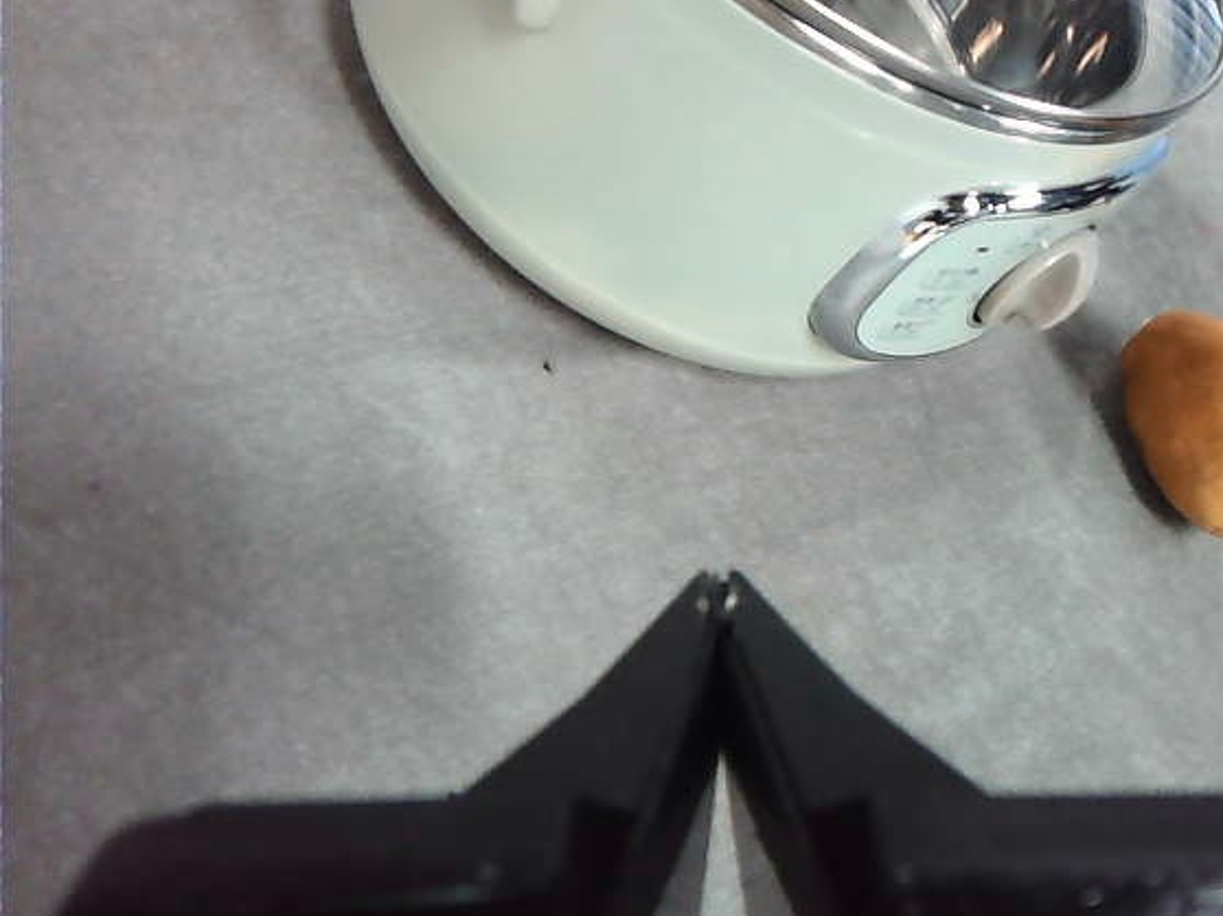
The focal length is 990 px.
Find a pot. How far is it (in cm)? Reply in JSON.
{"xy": [724, 185], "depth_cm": 23.3}
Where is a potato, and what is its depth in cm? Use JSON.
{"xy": [1221, 424], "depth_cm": 37.2}
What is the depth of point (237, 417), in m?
0.255
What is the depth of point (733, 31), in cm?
20.6
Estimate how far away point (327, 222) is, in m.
0.292
